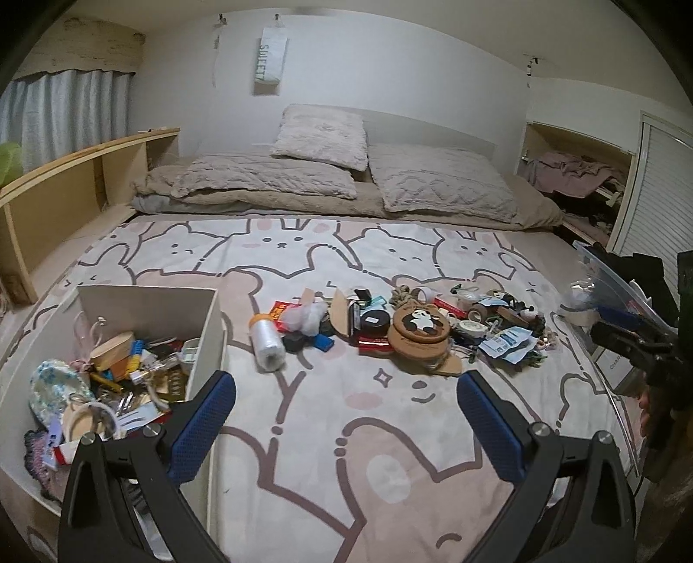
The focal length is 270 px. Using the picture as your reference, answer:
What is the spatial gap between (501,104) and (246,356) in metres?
1.766

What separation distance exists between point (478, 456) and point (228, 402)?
1.037 feet

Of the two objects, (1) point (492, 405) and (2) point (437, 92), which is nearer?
(1) point (492, 405)

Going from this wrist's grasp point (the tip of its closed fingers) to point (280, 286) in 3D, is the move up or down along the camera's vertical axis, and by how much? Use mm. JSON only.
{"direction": "up", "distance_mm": 56}

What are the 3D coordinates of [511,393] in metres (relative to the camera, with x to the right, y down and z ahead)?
(0.269, 0.155, 0.347)

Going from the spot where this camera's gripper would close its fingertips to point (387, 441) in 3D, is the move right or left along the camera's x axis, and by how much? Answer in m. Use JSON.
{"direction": "right", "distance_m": 0.053}

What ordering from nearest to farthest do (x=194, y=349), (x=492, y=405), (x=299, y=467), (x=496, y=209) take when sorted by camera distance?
(x=492, y=405) < (x=299, y=467) < (x=194, y=349) < (x=496, y=209)

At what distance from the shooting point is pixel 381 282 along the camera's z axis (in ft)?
1.907

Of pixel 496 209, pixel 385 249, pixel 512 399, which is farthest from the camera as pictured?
pixel 496 209

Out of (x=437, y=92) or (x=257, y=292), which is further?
(x=437, y=92)

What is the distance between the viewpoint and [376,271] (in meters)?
0.613

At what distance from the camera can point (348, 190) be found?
0.900 m

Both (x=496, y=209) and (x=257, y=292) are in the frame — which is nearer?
(x=257, y=292)

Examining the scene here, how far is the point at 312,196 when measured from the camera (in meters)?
0.872

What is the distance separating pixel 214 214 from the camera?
0.808m

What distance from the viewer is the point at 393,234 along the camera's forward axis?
79.3 centimetres

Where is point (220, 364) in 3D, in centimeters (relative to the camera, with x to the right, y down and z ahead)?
(-15.5, 8.4, 30.3)

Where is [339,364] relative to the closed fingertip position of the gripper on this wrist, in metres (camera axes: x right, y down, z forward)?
(-0.006, 0.065, 0.257)

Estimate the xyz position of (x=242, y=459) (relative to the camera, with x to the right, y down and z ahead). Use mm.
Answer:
(-114, 182, 243)

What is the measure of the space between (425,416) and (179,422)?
319 mm

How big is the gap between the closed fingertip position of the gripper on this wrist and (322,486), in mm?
196

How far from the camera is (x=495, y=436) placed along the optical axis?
70 millimetres

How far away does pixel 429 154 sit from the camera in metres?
1.032

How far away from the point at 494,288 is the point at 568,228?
3.172ft

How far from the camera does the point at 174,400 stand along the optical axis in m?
0.233

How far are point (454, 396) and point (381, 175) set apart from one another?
0.922 metres

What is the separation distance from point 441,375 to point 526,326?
0.255 meters
